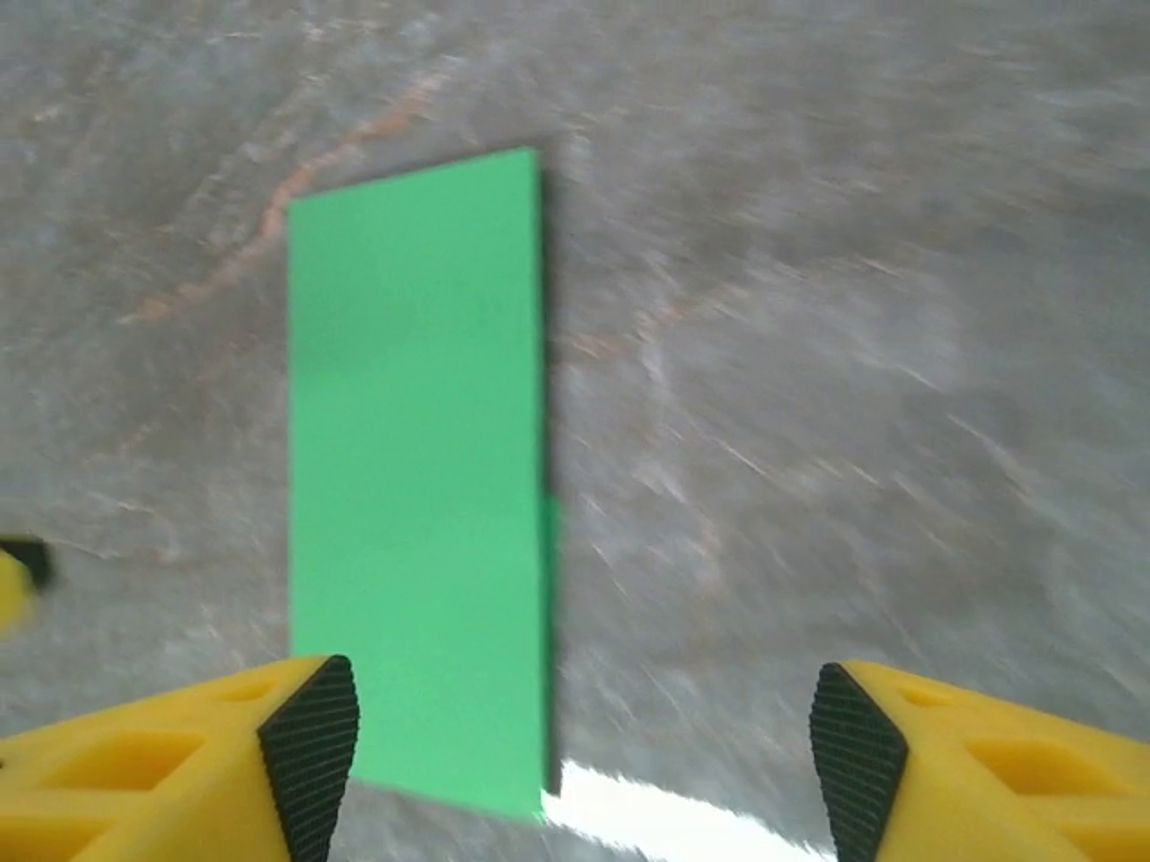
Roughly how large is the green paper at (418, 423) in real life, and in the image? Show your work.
Real span ≈ 19.2 cm
Edge pixels: (417, 173), (421, 795)
Span in the image = √((421 − 417)² + (795 − 173)²) = 622 px
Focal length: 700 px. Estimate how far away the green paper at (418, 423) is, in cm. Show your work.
Depth = focal length × real span / span in the image = 700 × 19.2 / 622 = 21.6 cm
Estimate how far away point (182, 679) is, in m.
0.277
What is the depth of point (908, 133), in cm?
16.2
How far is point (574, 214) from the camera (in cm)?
20.1
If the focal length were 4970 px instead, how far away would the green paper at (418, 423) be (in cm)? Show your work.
Depth = focal length × real span / span in the image = 4970 × 19.2 / 622 = 153.4 cm
